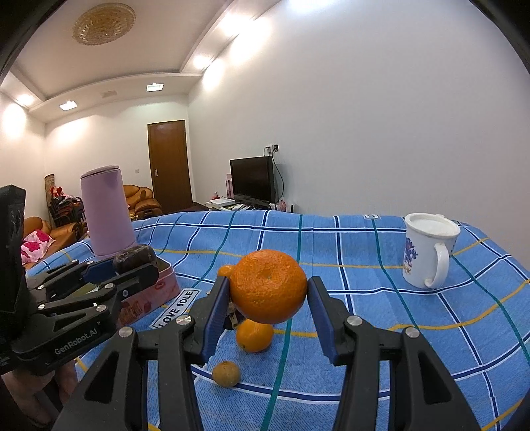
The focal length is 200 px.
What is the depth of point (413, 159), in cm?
91.5
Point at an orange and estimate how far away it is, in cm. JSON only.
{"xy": [267, 280], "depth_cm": 10.9}
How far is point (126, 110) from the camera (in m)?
3.049
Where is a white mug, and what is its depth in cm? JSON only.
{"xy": [431, 234], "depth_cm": 20.8}
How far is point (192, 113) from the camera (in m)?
3.595
